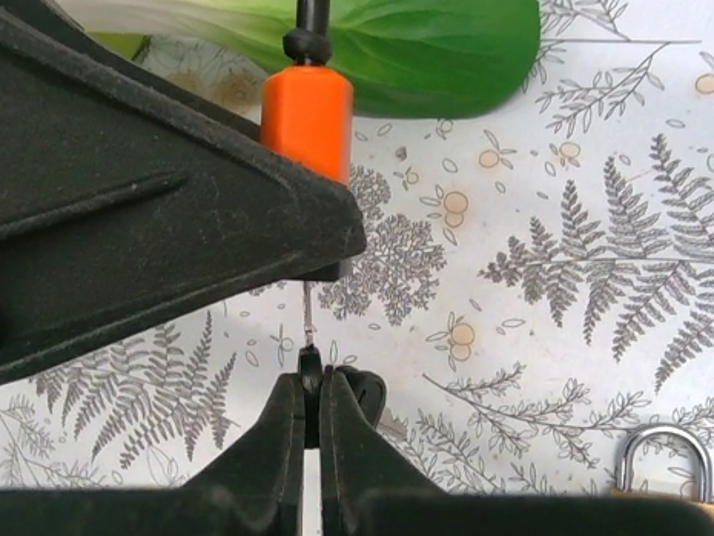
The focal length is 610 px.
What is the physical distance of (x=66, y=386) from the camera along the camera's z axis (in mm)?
342

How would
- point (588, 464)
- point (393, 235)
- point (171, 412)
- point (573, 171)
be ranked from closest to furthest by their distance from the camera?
point (588, 464) < point (573, 171) < point (393, 235) < point (171, 412)

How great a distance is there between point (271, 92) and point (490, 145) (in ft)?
0.585

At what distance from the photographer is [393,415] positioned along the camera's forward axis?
27.1 centimetres

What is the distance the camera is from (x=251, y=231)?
113 millimetres

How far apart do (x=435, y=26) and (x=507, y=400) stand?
0.511 ft

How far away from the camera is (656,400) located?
0.774 feet

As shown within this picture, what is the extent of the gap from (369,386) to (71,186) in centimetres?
9.6

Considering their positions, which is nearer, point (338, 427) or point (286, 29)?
point (338, 427)

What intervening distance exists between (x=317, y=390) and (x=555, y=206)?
0.171 m

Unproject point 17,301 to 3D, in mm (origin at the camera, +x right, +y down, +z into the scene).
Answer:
(-62, 6, 105)

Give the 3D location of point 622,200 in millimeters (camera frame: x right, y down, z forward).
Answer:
(108, -27, 255)

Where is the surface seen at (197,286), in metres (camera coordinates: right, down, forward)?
(-0.030, 0.004, 0.112)

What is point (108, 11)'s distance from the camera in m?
0.247

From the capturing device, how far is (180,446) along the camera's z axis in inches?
12.07

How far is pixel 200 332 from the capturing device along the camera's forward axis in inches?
12.40

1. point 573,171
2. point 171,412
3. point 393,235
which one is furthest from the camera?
point 171,412

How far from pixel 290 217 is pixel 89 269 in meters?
0.038

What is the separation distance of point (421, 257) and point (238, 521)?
0.245 metres

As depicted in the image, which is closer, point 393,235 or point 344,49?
point 344,49

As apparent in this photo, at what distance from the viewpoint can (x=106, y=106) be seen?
102 mm

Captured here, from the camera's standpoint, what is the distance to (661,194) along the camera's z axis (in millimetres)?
250

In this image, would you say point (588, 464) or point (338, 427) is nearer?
point (338, 427)
